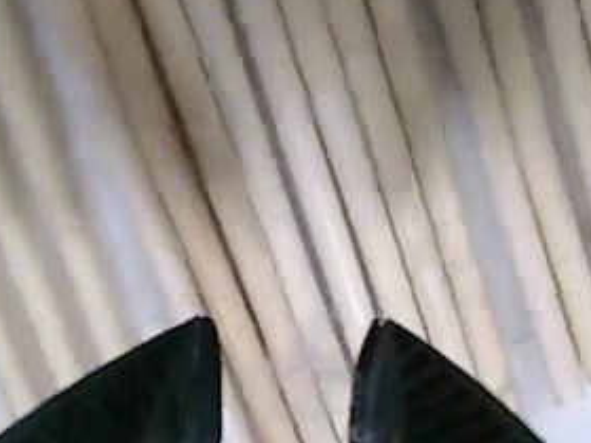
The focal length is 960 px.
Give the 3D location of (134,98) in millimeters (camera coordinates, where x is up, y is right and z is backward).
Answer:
(20, -26, -149)

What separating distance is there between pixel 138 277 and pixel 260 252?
22 mm

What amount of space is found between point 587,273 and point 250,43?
0.242 feet

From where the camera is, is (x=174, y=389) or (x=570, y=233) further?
(x=570, y=233)

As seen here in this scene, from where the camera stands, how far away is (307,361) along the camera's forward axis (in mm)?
175

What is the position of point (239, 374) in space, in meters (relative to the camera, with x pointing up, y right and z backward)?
(-0.028, -0.010, -0.175)

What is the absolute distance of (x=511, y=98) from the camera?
0.523ft

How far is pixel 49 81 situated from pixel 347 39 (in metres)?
0.048

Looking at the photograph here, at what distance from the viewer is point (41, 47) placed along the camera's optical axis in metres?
0.146

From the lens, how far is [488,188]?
0.167 m

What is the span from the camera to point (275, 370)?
0.576 feet

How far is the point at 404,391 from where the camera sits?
11.4cm

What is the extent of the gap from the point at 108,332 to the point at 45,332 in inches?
0.44

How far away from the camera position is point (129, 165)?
0.156 m

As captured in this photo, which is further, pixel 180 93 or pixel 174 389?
pixel 180 93

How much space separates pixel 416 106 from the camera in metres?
0.158

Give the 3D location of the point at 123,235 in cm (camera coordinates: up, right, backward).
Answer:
(-0.2, -2.9, -16.1)

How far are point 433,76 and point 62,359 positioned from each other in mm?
82

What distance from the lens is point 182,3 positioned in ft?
0.476

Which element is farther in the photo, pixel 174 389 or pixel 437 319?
pixel 437 319
